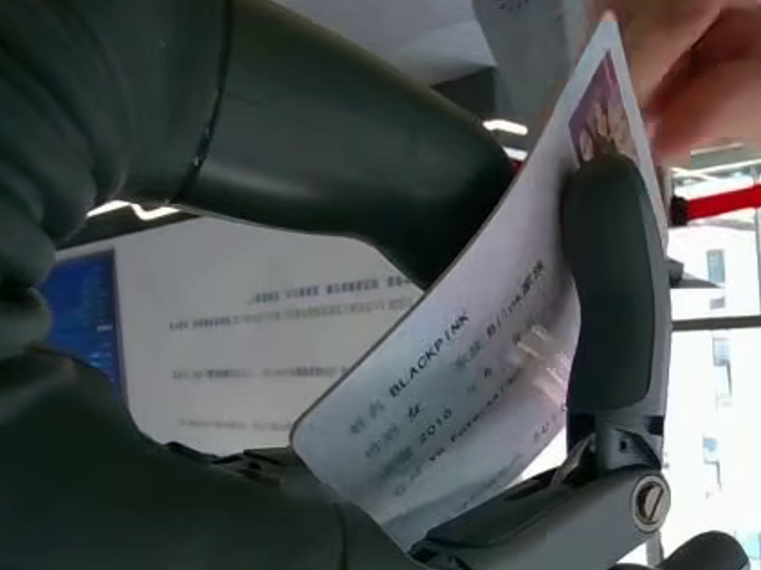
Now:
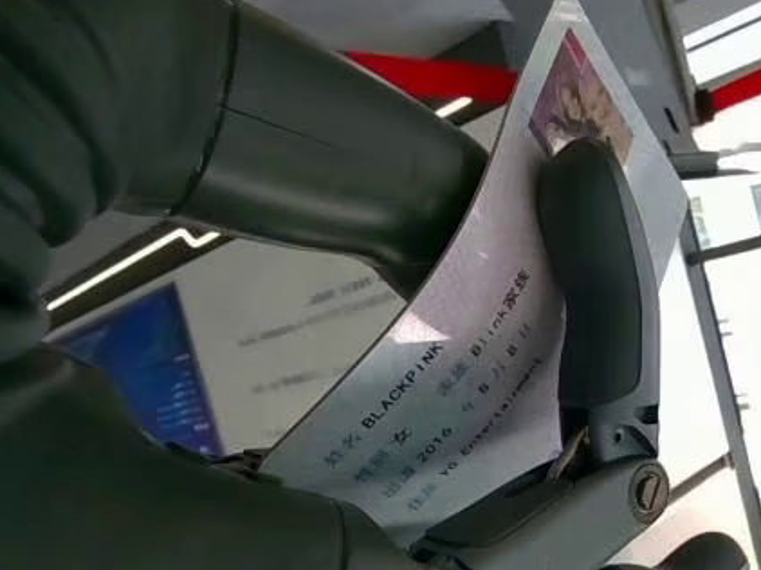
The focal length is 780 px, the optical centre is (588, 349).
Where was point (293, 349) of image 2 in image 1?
[225, 342]
